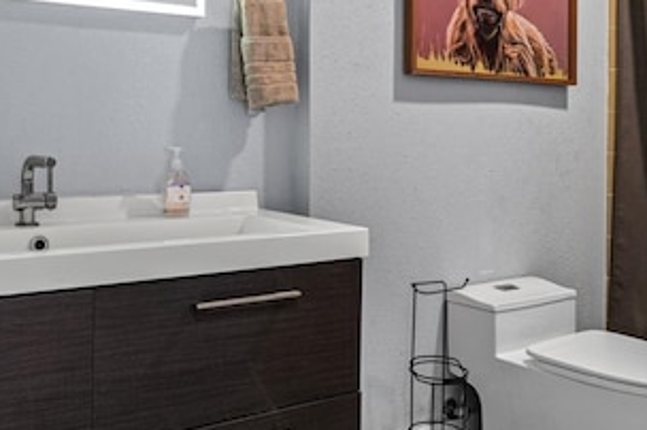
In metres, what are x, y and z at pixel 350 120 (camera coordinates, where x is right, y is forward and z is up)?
(0.07, 2.18, 0.27)

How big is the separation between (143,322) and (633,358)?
149 centimetres

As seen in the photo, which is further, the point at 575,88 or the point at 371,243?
the point at 575,88

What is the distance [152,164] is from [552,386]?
4.17ft

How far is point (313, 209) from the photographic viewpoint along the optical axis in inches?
83.5

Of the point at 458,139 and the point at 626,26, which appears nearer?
the point at 458,139

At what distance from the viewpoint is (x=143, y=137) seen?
6.22 feet

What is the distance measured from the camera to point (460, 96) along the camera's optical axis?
8.09 feet

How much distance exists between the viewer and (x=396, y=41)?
2.27m

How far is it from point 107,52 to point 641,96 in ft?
6.69

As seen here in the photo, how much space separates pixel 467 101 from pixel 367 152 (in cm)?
47

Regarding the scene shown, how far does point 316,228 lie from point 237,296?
287 mm

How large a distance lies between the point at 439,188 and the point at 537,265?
569mm

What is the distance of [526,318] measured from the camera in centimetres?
240

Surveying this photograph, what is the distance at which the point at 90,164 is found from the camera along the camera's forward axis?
1.82 meters

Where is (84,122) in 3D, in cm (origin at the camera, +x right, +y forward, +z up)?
(-58, 180, 22)

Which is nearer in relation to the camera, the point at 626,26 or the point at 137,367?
the point at 137,367

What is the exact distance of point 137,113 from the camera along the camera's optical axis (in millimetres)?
1878

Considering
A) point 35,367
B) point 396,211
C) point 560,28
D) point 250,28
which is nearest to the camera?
point 35,367

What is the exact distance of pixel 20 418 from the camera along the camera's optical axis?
50.5 inches

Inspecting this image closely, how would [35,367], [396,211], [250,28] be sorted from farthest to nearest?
[396,211]
[250,28]
[35,367]

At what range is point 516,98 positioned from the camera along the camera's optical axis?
2639mm

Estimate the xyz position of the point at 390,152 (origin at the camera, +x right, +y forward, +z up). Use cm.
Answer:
(20, 228, 19)
